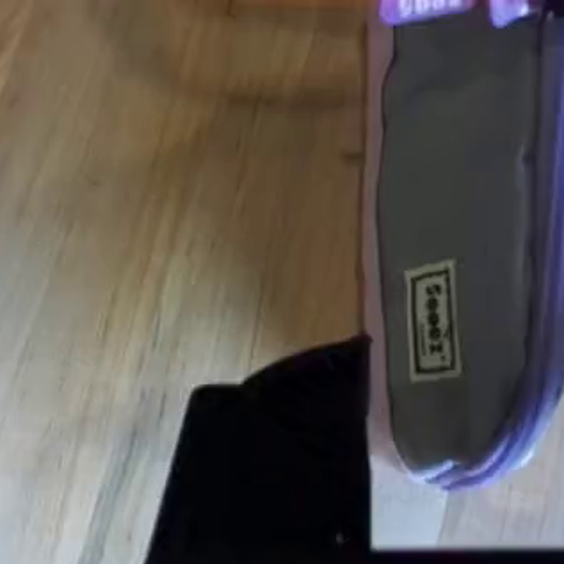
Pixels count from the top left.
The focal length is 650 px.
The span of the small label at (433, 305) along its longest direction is 3.8 cm.
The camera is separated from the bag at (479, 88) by 20.3 cm.
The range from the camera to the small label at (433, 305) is 21.7 cm.
